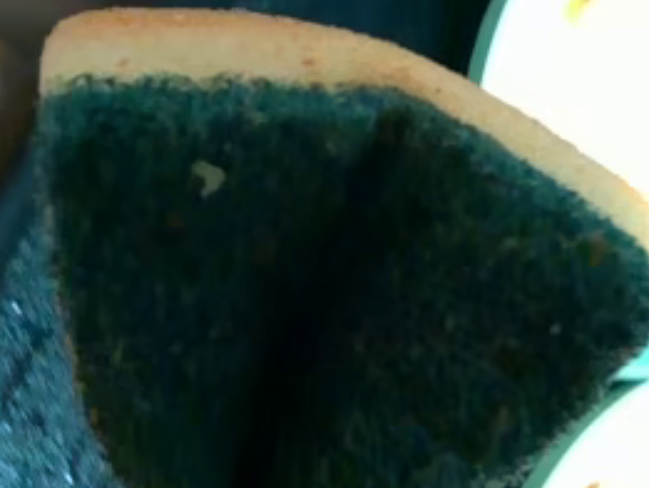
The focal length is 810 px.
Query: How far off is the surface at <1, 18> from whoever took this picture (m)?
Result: Its depth is about 0.187 metres.
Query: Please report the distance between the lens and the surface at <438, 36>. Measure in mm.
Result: Maybe 247 millimetres.
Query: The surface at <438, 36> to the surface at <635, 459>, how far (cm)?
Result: I'd say 17.9 centimetres.
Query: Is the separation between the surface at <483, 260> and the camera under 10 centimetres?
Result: Yes
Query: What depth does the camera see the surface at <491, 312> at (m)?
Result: Close to 0.071 metres.
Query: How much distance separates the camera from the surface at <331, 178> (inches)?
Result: Depth: 2.8 inches.
